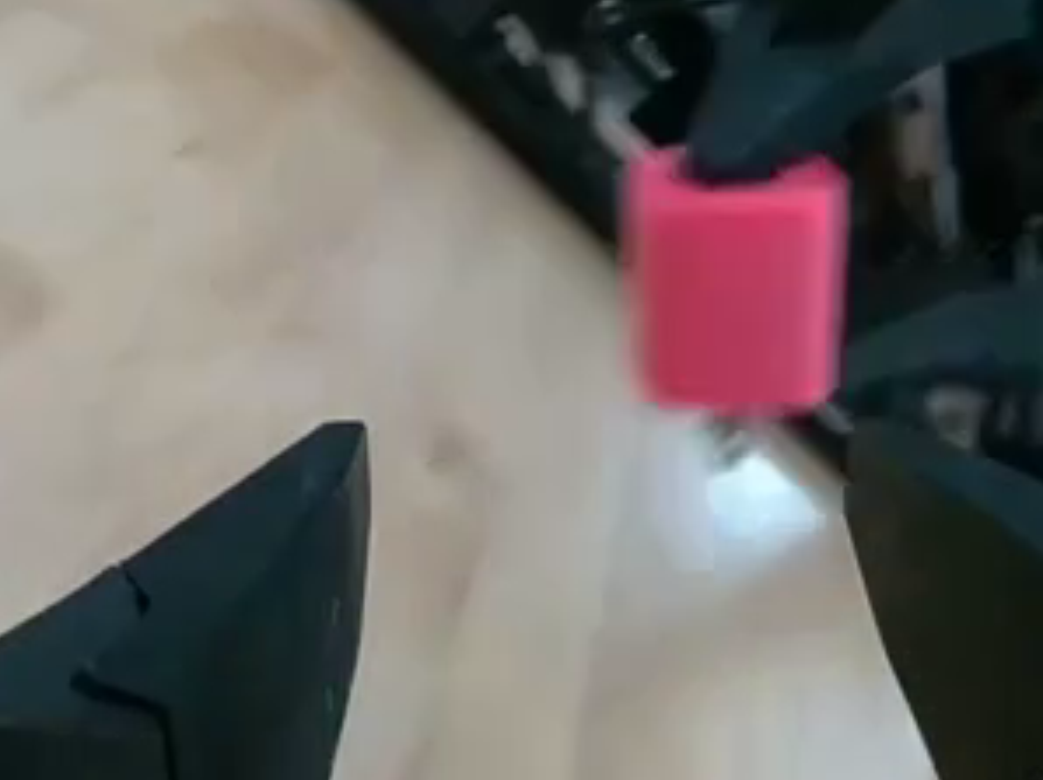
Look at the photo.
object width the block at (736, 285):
3.6 centimeters.
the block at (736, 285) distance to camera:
18.7 centimeters.
